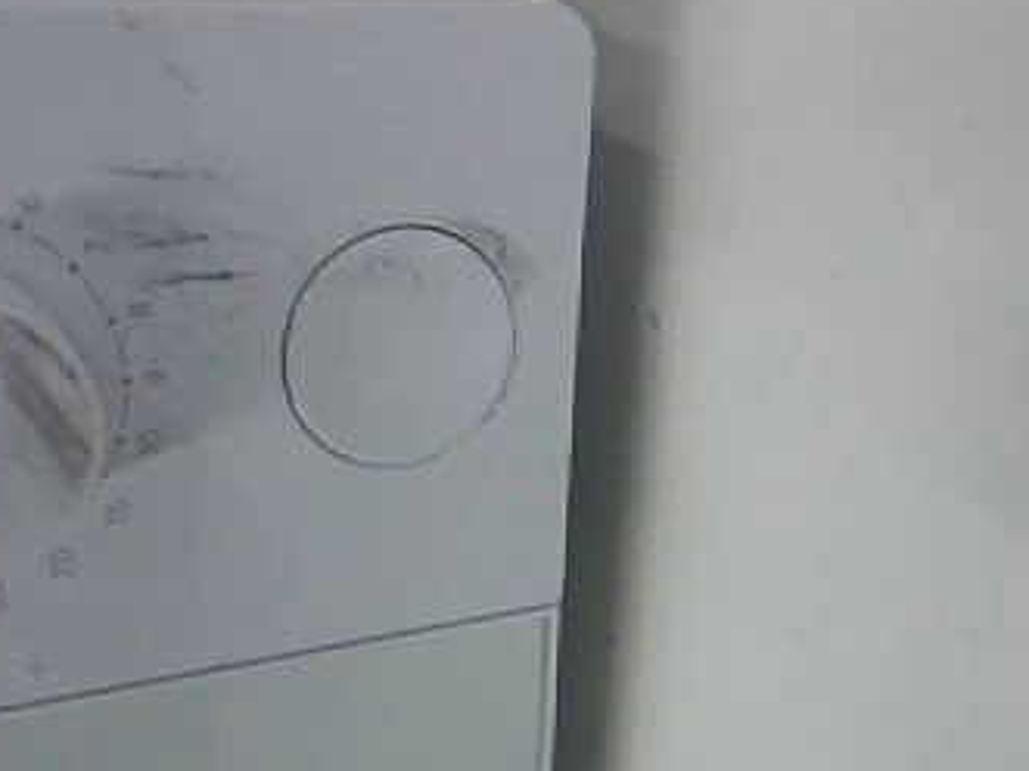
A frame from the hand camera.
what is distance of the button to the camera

Close to 22.1 centimeters.

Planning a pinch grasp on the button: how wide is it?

About 3.5 centimeters, judging by the image.

